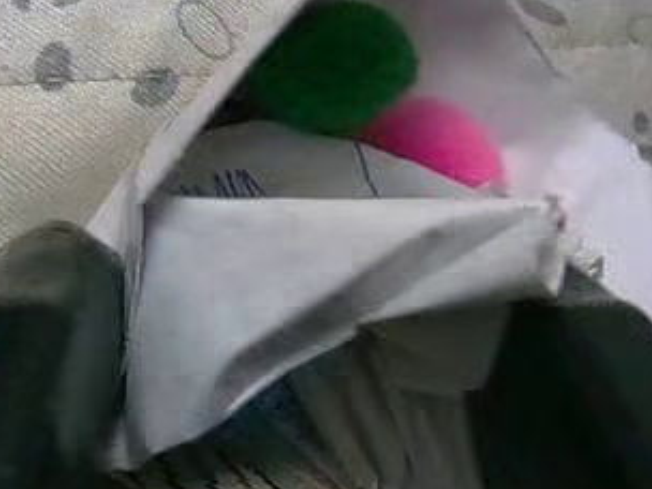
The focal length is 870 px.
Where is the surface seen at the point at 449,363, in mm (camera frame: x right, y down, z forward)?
(13, 13, 97)

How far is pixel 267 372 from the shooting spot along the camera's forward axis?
0.088 meters

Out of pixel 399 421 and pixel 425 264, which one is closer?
pixel 425 264

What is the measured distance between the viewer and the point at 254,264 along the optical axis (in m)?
0.086

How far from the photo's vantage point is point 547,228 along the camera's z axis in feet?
0.254

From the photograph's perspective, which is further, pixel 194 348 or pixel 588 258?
pixel 588 258

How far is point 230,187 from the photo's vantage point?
110 mm

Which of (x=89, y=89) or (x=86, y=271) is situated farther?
(x=89, y=89)

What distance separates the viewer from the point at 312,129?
0.118 m

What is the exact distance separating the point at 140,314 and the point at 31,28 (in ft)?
0.180

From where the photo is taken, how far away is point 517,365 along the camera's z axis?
0.085 metres

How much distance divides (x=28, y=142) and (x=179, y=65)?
27 mm

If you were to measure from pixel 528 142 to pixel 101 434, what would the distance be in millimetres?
75

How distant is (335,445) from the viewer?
101 millimetres

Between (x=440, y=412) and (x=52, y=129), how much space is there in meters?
0.062

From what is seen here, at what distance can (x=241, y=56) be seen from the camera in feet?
0.383

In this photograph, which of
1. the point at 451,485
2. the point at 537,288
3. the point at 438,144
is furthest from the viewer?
the point at 438,144

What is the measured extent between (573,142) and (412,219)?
5.8 cm

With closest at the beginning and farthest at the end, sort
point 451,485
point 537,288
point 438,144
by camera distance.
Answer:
point 537,288
point 451,485
point 438,144

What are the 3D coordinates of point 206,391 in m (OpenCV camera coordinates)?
(-0.012, 0.015, 0.089)

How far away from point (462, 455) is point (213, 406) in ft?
0.098

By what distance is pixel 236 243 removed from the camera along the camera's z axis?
0.288ft

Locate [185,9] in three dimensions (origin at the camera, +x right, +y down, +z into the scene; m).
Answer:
(-0.022, -0.037, 0.134)
